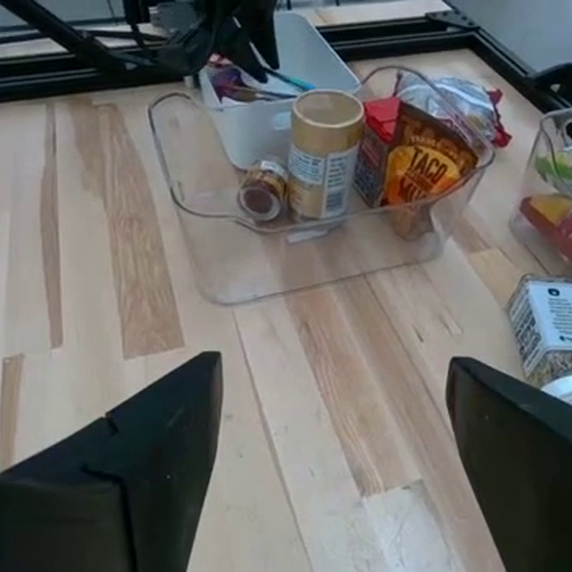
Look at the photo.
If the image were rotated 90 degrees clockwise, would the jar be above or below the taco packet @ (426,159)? above
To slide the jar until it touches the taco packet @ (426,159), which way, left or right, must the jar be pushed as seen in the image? right
